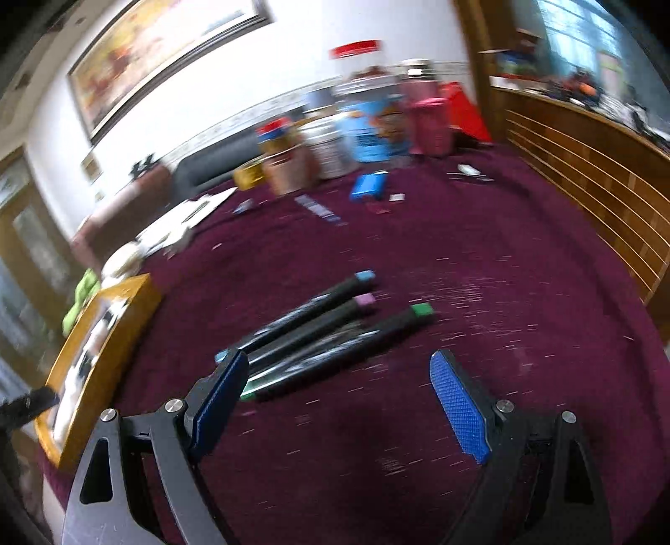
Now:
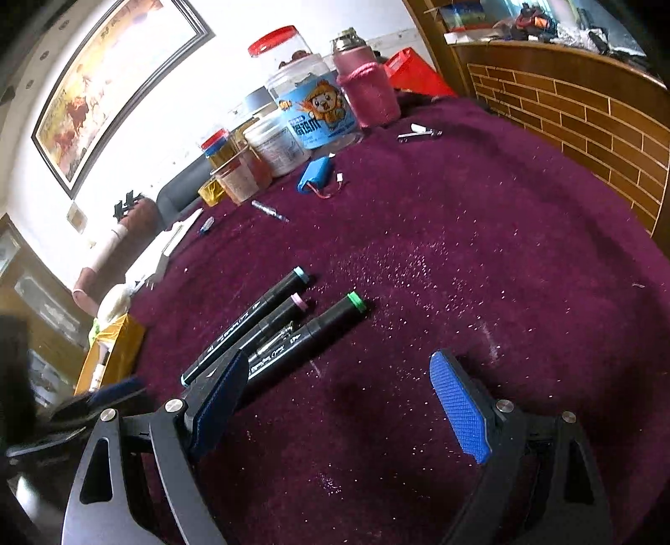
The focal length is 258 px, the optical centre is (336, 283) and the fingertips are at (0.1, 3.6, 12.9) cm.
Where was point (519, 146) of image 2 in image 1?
[555, 209]
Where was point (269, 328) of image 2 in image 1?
[334, 321]
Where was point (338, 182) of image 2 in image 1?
[393, 200]
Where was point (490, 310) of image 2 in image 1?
[526, 338]
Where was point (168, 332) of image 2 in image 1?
[192, 305]
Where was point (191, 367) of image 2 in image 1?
[232, 346]
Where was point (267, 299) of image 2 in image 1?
[332, 294]
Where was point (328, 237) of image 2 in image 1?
[385, 249]
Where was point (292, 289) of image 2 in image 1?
[357, 290]
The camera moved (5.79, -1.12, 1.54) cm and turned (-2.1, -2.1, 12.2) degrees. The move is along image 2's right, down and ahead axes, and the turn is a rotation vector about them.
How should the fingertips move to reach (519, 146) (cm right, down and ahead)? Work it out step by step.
Match in image 1: (555, 209)
Lens distortion: too large to triangulate
Depth by eye ≈ 18.2 cm
Right of the camera ≈ 18.3 cm
Down from the camera ≈ -13.7 cm
Offset = (right, down, depth) - fingertips = (18.3, -13.7, 18.2) - (0.1, 3.6, 12.9) = (18.2, -17.3, 5.3) cm
Is that point where the fingertips would close? no
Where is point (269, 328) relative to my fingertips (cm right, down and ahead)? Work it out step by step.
Match in image 1: (334, 321)
Lens distortion: small
Without the rotation = (334, 321) rotated by (2.1, 2.1, -12.2) degrees = (350, 310)
Disparity in x = 350 - 269 = 81 px
Pixels from centre = 350 - 336 = 14 px
Depth = (focal length * move right - pixels from centre * move ahead) / disparity = (258 * 5.79 - 14 * 1.54) / 81 = (1493.82 - 21.56) / 81 = 1472.26 / 81 = 18.2 cm
Right of the camera = (x - centre x) * depth / focal length = (269 - 336) * 18.2 / 258 = -4.7 cm
Down from the camera = (y - centre y) * depth / focal length = (328 - 283) * 18.2 / 258 = 3.2 cm
Offset = (right, down, depth) - fingertips = (-4.7, 3.2, 18.2) - (0.1, 3.6, 12.9) = (-4.8, -0.4, 5.3) cm
Is that point where the fingertips would close? no
